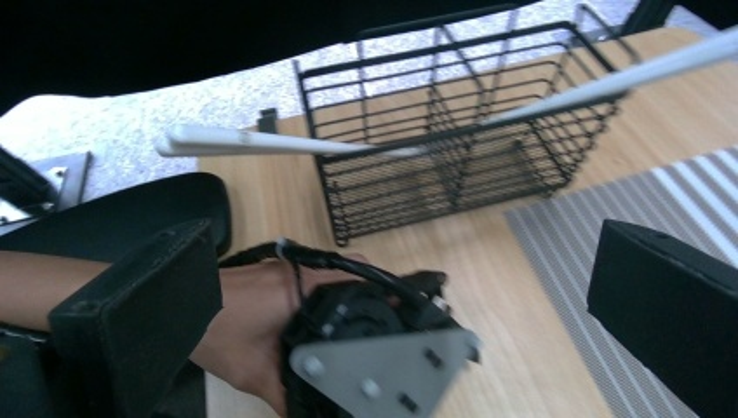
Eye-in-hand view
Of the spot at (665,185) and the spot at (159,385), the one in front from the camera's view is the spot at (159,385).
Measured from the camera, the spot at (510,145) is 374 millimeters away.
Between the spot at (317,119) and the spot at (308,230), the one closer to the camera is the spot at (308,230).
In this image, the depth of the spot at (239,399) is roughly 272 millimeters.
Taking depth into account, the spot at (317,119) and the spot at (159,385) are 376 millimeters apart.
